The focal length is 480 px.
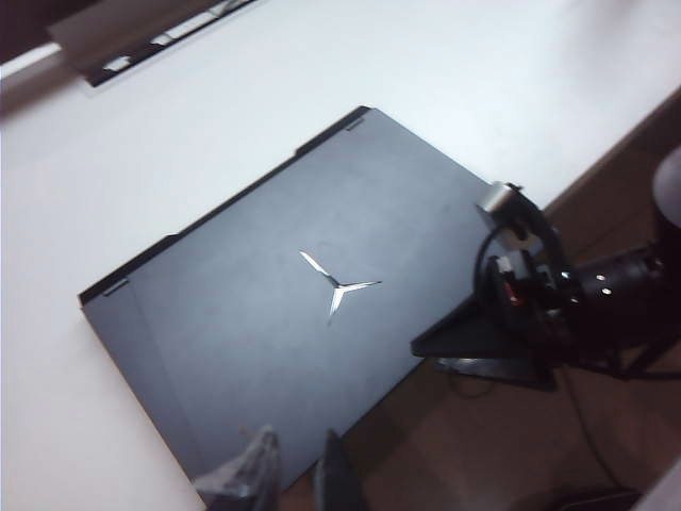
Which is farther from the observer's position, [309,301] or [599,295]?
[309,301]

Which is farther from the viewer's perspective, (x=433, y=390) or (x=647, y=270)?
(x=433, y=390)

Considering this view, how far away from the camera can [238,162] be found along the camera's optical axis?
1.821ft

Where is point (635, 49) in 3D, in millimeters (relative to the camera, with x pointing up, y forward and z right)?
(252, 588, 347)

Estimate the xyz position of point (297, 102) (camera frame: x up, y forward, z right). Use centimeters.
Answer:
(19.2, 60.3, -6.5)

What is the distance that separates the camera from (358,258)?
1.422 feet

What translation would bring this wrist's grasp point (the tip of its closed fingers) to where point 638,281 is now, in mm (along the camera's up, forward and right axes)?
(24, 180, 173)

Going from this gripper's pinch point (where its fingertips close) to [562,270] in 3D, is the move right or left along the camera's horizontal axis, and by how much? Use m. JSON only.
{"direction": "right", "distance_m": 0.141}

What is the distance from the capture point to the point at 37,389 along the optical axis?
422 millimetres

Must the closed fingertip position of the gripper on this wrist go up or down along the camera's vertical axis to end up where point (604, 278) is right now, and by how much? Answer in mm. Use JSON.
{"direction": "up", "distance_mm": 25}

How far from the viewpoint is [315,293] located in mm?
418

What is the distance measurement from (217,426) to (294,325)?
9.6 centimetres

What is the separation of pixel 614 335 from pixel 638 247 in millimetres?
58

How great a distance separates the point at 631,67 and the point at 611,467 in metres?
0.817

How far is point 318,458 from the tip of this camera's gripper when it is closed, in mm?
271

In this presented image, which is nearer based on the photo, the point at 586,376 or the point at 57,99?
the point at 57,99

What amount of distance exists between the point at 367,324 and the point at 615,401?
0.923 meters

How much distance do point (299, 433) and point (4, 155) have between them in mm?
537

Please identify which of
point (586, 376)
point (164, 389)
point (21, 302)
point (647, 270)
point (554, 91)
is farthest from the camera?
point (586, 376)

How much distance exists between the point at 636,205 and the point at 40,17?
55.90 inches

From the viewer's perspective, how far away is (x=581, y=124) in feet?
1.733

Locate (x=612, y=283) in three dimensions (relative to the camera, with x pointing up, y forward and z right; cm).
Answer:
(-1.6, 28.1, 15.2)

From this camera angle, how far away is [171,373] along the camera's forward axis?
38.8 centimetres

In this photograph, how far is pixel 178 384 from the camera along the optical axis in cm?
38.3

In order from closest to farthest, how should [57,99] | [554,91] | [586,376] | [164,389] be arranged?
1. [164,389]
2. [554,91]
3. [57,99]
4. [586,376]

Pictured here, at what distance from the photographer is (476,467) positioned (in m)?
1.028

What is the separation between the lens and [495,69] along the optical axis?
59.5cm
